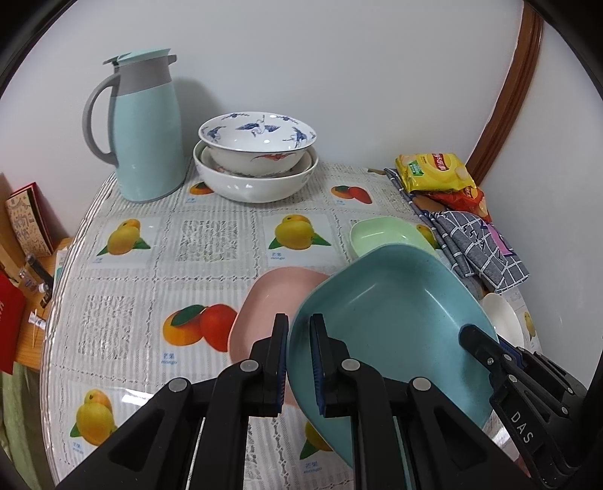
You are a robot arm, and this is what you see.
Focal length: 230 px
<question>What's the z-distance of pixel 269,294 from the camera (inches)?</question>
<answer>~9.5 in.</answer>
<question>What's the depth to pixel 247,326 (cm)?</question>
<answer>~21.6 cm.</answer>
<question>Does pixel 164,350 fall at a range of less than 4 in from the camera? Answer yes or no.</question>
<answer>No.</answer>
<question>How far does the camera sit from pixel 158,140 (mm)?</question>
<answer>~251 mm.</answer>
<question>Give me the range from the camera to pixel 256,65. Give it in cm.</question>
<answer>~29.4 cm.</answer>
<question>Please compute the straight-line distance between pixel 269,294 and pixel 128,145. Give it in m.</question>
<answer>~0.284 m.</answer>
